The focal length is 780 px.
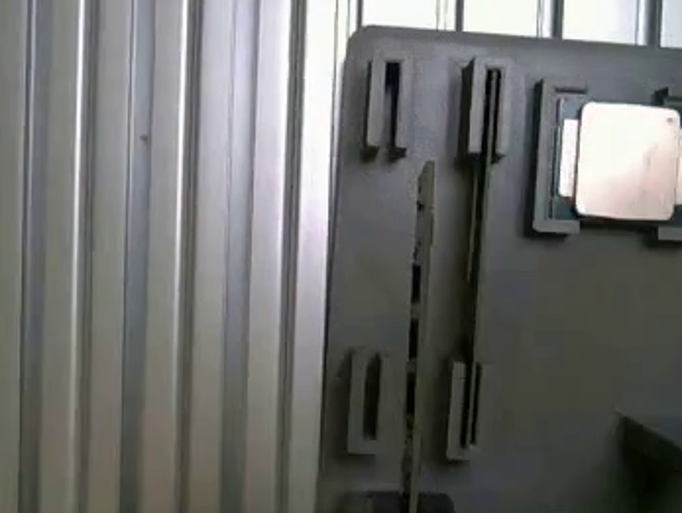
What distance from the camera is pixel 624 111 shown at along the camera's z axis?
0.287 metres

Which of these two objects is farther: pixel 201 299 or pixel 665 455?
pixel 201 299

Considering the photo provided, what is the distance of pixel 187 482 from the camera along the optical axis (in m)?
0.302

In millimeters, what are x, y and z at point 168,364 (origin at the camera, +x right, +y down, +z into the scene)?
(-68, 43, 303)

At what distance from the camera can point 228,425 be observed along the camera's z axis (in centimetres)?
30.3

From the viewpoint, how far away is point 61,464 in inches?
11.81

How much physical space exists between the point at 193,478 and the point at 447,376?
108 millimetres

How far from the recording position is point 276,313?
0.304 metres

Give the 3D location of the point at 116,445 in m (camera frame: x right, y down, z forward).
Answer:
(-0.088, 0.074, 0.301)

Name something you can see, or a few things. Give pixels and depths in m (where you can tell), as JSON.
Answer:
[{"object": "ram", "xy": [417, 329]}, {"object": "grey fixture tray", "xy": [580, 341], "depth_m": 0.300}]

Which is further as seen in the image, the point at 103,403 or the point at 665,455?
the point at 103,403

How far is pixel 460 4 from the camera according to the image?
12.17 inches

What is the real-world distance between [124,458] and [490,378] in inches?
5.74

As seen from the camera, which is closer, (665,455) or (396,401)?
(665,455)

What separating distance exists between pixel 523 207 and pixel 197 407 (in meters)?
0.149

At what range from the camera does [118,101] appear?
11.97 inches

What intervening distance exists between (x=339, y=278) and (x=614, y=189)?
0.355ft

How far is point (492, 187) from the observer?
0.299 m
